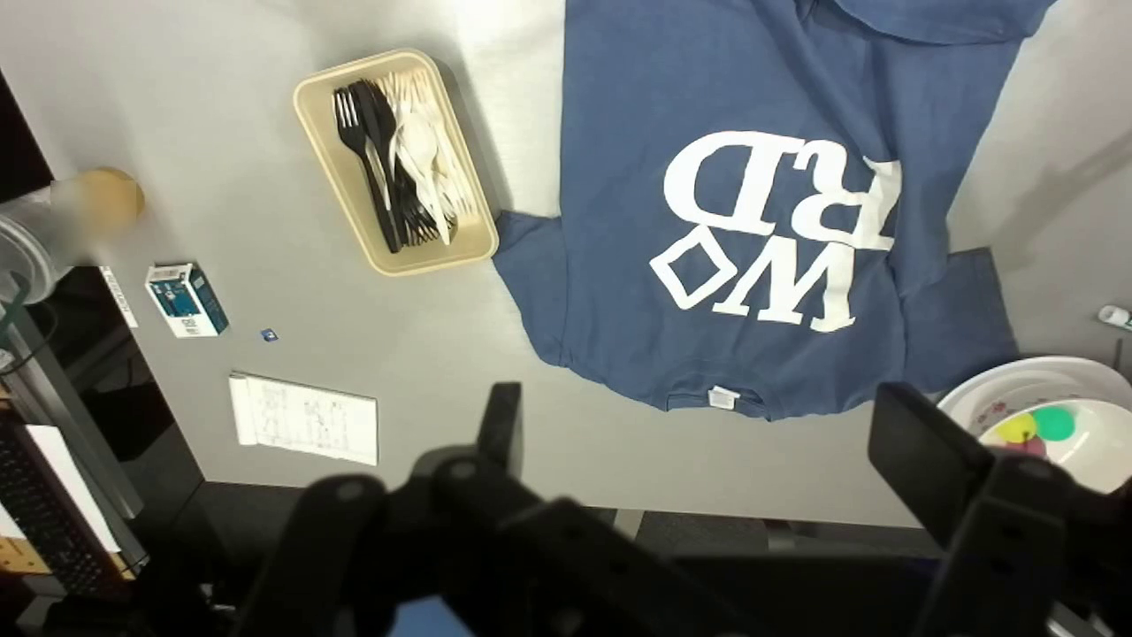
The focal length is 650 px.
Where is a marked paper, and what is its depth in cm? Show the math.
Pixel: (304, 417)
Edges: (231, 407), (377, 430)
Size in the image = √((377 − 231)² + (430 − 407)²) = 148 px
Physical size ≈ 21.7 cm
Distance = focal length × physical size / size in the image = 650 × 21.7 / 148 = 95.3 cm
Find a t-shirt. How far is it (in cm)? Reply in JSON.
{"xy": [769, 212], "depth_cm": 68.3}
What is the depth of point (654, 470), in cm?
93.3
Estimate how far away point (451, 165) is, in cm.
68.1
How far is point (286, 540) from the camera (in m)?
0.097
